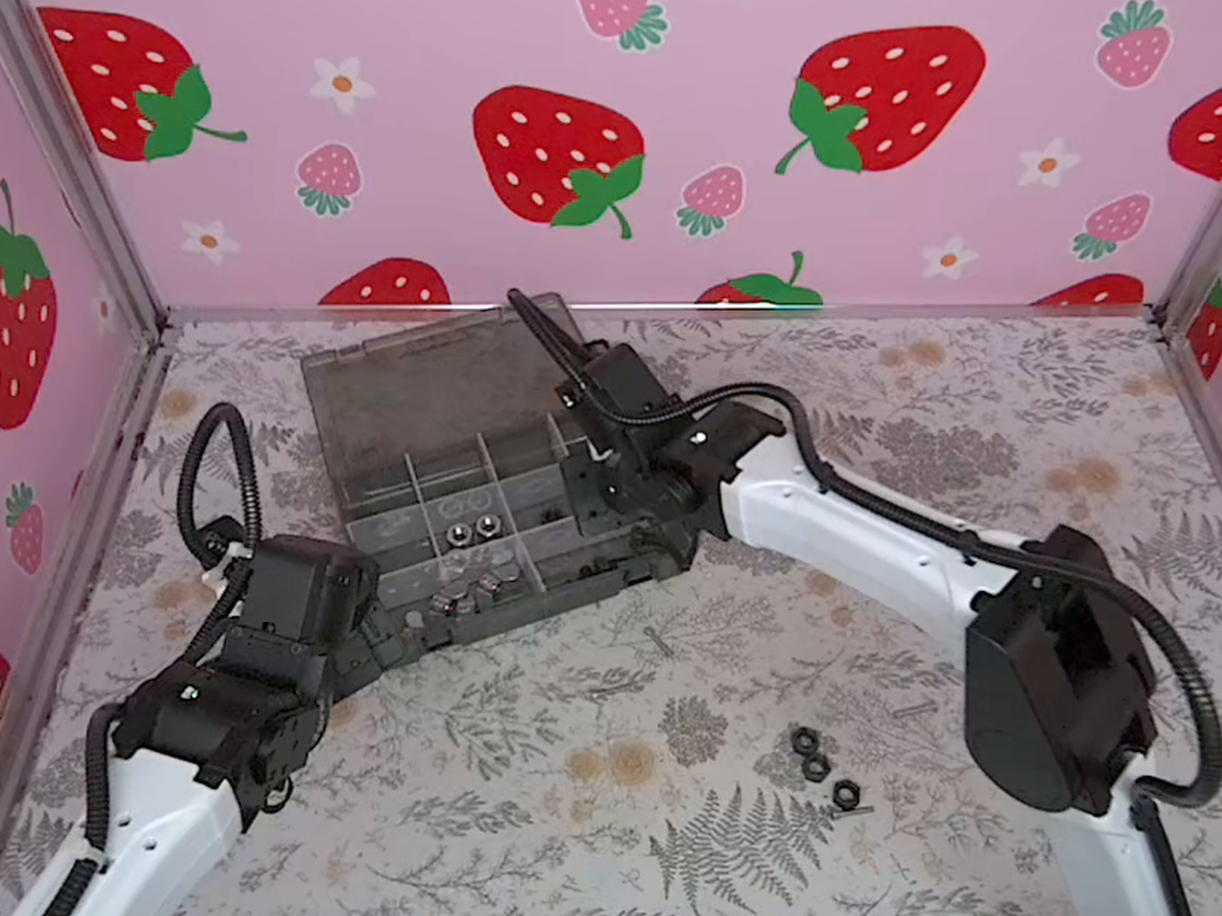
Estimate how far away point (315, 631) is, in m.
0.62
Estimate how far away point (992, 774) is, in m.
0.58
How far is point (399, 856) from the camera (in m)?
0.86
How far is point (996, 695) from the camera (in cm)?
54.0
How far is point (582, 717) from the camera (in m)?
0.93
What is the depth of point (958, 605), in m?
0.56
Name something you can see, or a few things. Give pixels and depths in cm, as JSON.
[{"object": "silver wing nut", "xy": [455, 605], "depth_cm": 98.2}]
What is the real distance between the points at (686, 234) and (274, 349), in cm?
47.7
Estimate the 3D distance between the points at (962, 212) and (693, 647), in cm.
56.9
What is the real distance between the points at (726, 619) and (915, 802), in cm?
22.1
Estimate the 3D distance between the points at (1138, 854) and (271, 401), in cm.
90.0
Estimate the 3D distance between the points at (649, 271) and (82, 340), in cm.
63.2
